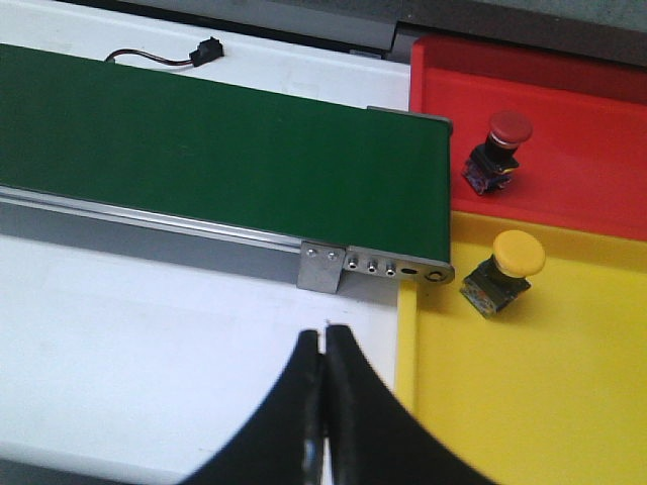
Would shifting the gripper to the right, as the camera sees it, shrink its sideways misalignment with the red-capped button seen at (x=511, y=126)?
yes
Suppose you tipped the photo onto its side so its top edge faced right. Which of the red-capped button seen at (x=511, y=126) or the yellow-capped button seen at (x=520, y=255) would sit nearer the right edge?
the red-capped button
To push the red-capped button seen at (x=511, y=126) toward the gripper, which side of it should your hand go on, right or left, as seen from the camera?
right
